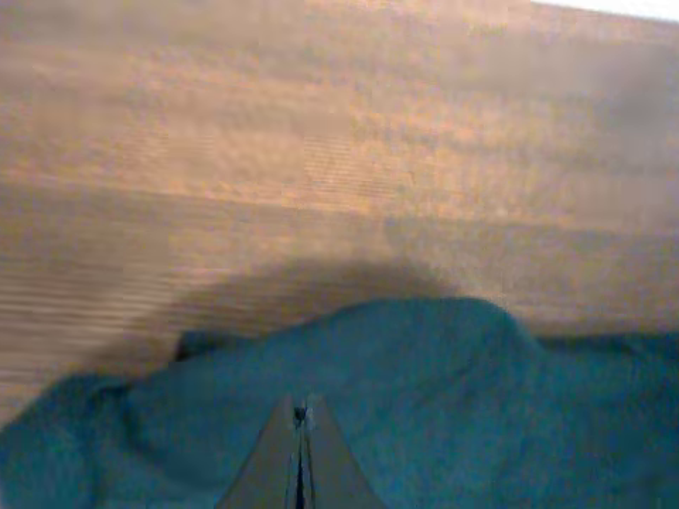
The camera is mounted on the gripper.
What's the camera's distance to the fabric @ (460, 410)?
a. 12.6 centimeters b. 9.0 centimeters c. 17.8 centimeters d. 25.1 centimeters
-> c. 17.8 centimeters
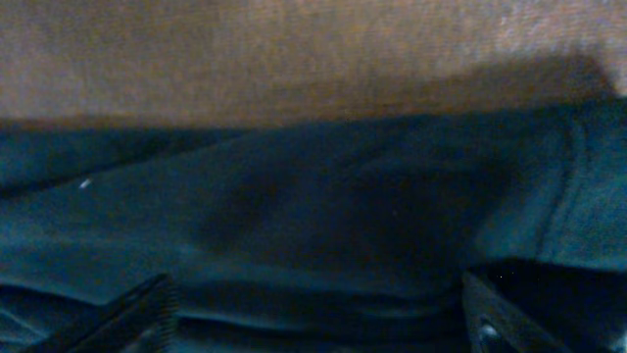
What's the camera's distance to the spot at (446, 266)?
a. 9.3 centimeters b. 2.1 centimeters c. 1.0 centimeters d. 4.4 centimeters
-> a. 9.3 centimeters
